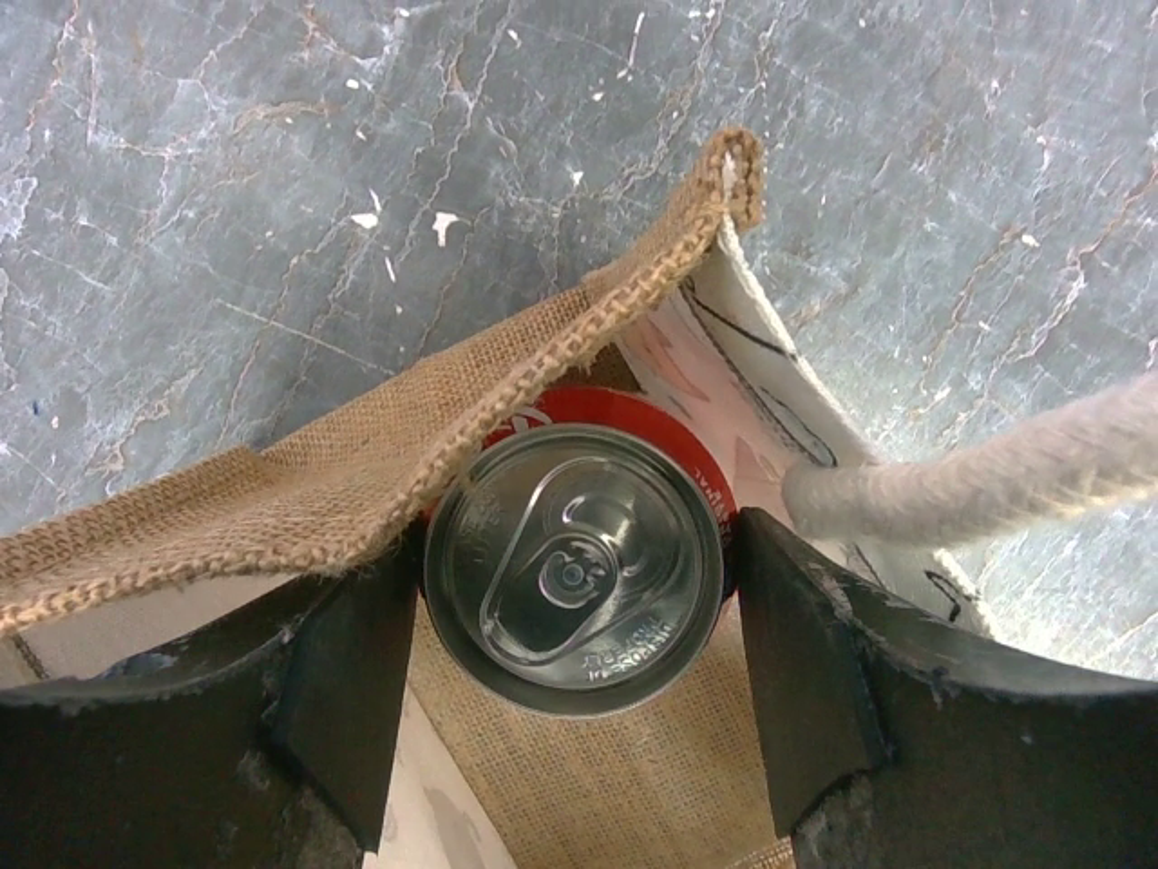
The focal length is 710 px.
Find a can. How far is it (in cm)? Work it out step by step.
Pixel: (572, 583)
Opposite edges: (483, 683), (687, 433)
Span in the image = √((687 - 483)² + (683 - 433)²) = 323 px
True span ≈ 5.8 cm
Distance = focal length · true span / span in the image = 710 · 5.8 / 323 = 12.7 cm
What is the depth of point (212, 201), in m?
0.224
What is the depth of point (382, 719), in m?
0.116
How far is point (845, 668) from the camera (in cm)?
8.3
